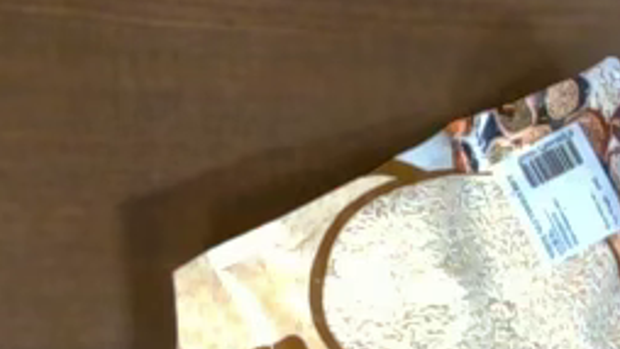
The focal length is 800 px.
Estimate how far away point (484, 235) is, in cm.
33.2
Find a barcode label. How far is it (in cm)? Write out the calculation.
Position in the image: (567, 206)
Edges: (536, 144), (589, 246)
Span in pixels = sqrt((589 - 536)**2 + (246 - 144)**2) = 115 px
True span ~ 4.8 cm
Depth = focal length * true span / span in pixels = 800 * 4.8 / 115 = 33.4 cm
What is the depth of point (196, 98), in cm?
32.4
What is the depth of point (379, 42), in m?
0.33
